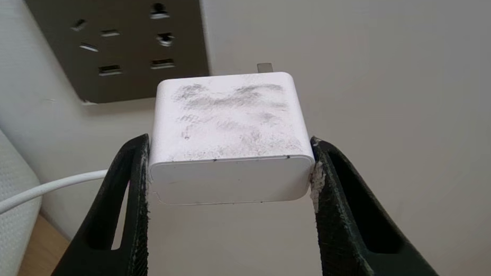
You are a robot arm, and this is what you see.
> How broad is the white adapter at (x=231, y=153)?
5.5 cm
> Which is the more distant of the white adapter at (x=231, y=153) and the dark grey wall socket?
The dark grey wall socket
